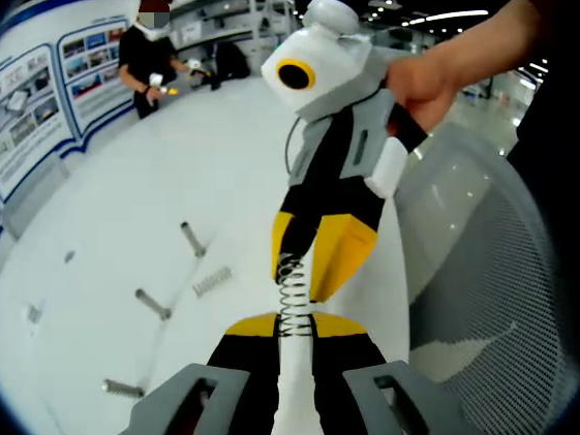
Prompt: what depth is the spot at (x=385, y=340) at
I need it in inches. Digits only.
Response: 7.3

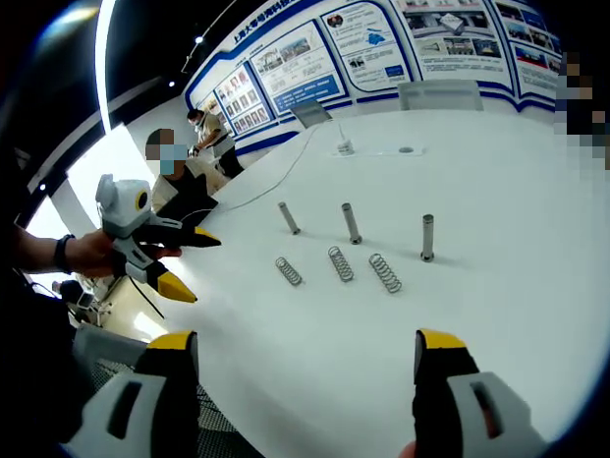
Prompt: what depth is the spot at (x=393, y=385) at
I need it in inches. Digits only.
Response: 4.8

